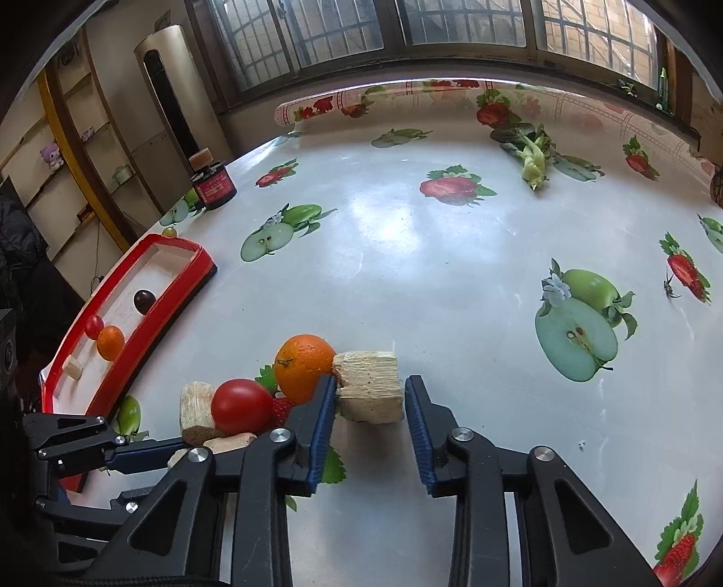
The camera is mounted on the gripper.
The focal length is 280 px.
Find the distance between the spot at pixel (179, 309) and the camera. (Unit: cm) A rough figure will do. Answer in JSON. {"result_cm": 21}
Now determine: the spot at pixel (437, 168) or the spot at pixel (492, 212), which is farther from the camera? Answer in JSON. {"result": "spot at pixel (437, 168)"}
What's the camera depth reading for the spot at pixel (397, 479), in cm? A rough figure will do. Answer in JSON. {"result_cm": 11}
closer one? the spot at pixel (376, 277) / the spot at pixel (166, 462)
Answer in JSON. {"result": "spot at pixel (166, 462)"}
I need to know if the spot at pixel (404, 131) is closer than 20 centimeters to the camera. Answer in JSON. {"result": false}
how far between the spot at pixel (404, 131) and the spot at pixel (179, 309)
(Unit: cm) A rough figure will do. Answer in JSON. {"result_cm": 42}
